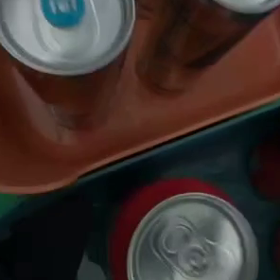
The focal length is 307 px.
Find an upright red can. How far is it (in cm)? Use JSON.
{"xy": [181, 249], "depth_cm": 12.9}
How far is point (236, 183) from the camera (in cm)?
26.0
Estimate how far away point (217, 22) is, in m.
0.141
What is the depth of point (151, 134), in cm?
24.4
